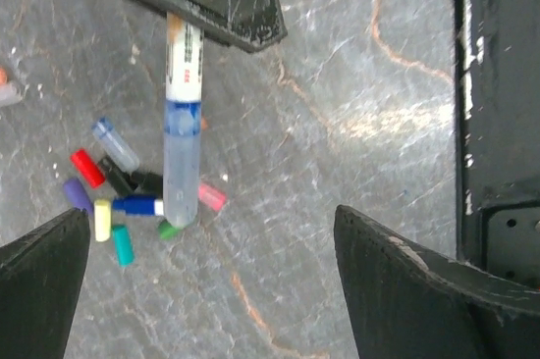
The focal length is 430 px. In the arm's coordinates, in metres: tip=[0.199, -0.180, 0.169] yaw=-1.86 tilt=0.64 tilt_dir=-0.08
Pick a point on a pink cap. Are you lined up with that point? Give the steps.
Pink cap: at (213, 197)
Spot straight below the gripper: (247, 133)
Error right in the picture ≈ -0.024 m
Error up in the picture ≈ -0.047 m
Picture right, in the arm's axes = (cos(yaw), sin(yaw)) = (cos(-1.86), sin(-1.86)) = (-0.285, -0.958)
Picture up, in the arm's axes = (-sin(yaw), cos(yaw)) = (0.958, -0.285)
Move = error right * picture right + error up * picture up = -0.024 * (-0.285, -0.958) + (-0.047) * (0.958, -0.285) = (-0.038, 0.036) m
Target = tip + move = (0.199, -0.180) + (-0.038, 0.036) = (0.161, -0.144) m
Length of the move = sqrt((-0.038)^2 + 0.036^2) = 0.052 m
Lined up (within 0.02 m)? 0.052 >= 0.02, so no
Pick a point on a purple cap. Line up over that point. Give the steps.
Purple cap: at (75, 189)
Spot straight below the gripper: (247, 133)
Error right in the picture ≈ -0.130 m
Error up in the picture ≈ -0.044 m
Picture right, in the arm's axes = (cos(yaw), sin(yaw)) = (cos(-1.86), sin(-1.86)) = (-0.285, -0.958)
Picture up, in the arm's axes = (-sin(yaw), cos(yaw)) = (0.958, -0.285)
Move = error right * picture right + error up * picture up = -0.130 * (-0.285, -0.958) + (-0.044) * (0.958, -0.285) = (-0.005, 0.137) m
Target = tip + move = (0.199, -0.180) + (-0.005, 0.137) = (0.194, -0.043) m
Length of the move = sqrt((-0.005)^2 + 0.137^2) = 0.137 m
Lined up already (within 0.02 m)? 0.137 >= 0.02, so no
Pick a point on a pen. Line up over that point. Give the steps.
Pen: at (184, 37)
Spot straight below the gripper: (247, 133)
Error right in the picture ≈ -0.004 m
Error up in the picture ≈ 0.060 m
Picture right, in the arm's axes = (cos(yaw), sin(yaw)) = (cos(-1.86), sin(-1.86)) = (-0.285, -0.958)
Picture up, in the arm's axes = (-sin(yaw), cos(yaw)) = (0.958, -0.285)
Move = error right * picture right + error up * picture up = -0.004 * (-0.285, -0.958) + 0.060 * (0.958, -0.285) = (0.059, -0.013) m
Target = tip + move = (0.199, -0.180) + (0.059, -0.013) = (0.258, -0.193) m
Length of the move = sqrt(0.059^2 + (-0.013)^2) = 0.060 m
Lined up already (within 0.02 m)? 0.060 >= 0.02, so no
